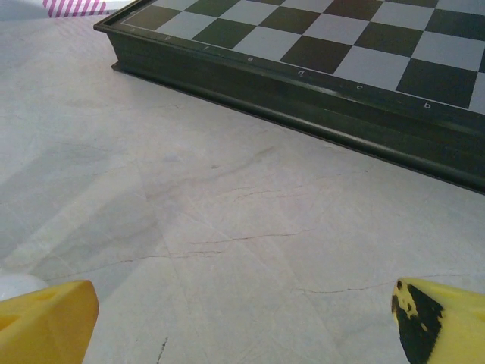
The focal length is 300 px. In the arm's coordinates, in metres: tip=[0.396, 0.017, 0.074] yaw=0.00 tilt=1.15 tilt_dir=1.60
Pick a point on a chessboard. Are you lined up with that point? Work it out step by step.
Chessboard: pixel (341, 61)
Spot straight below the gripper: (251, 340)
Gap right in the picture ≈ 0.068 m
Gap up in the picture ≈ 0.162 m
Picture right, in the arm's axes = (cos(yaw), sin(yaw)) = (cos(0.00), sin(0.00)) = (1.000, 0.000)
Picture up, in the arm's axes = (-sin(yaw), cos(yaw)) = (0.000, 1.000)
Move = gap right × picture right + gap up × picture up = 0.068 × (1.000, 0.000) + 0.162 × (0.000, 1.000) = (0.068, 0.162) m
Target = tip + move = (0.396, 0.017) + (0.068, 0.162) = (0.464, 0.179) m
Distance to move = √(0.068² + 0.162²) = 0.176 m
Lined up (within 0.02 m)? 0.176 ≥ 0.02, so no
